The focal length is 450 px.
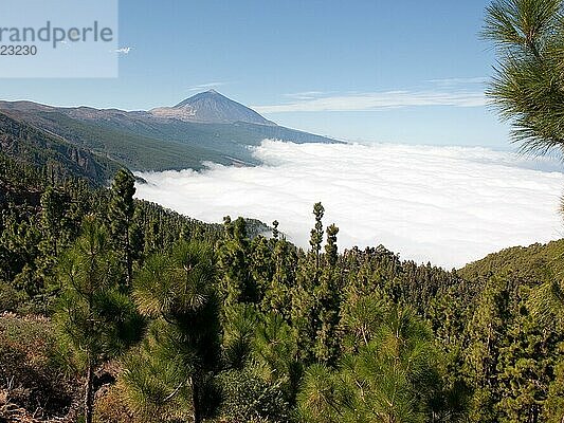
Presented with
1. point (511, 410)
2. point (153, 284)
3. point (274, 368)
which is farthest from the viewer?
point (511, 410)

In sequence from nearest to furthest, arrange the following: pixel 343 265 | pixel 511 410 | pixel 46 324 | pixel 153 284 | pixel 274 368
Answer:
1. pixel 153 284
2. pixel 274 368
3. pixel 46 324
4. pixel 511 410
5. pixel 343 265

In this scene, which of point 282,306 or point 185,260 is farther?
point 282,306

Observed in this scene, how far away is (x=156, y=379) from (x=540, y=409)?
16573 millimetres

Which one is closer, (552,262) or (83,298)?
(552,262)

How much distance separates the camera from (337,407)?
6104 mm

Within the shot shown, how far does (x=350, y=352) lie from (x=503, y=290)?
1626cm

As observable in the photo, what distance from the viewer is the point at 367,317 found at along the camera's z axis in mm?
6129

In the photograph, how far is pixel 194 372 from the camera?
5.63 meters

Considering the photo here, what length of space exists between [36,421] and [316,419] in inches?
239

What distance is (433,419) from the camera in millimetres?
5865

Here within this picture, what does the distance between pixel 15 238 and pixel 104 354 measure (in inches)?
1272

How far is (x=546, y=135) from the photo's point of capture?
15.7ft

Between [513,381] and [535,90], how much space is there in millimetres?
16524

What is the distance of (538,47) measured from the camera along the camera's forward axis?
463 cm

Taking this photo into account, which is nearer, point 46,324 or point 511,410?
point 46,324

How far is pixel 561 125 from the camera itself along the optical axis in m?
4.51

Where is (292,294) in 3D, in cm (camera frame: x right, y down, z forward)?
(61, 486, 2659)

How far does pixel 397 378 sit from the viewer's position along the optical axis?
484 cm

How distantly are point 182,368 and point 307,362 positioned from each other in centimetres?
1676

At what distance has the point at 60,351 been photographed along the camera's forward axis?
23.1ft

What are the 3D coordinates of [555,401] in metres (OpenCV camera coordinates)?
(8.04, 5.60, 13.49)

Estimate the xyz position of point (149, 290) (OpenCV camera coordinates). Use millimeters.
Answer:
(-1509, 899, 5157)
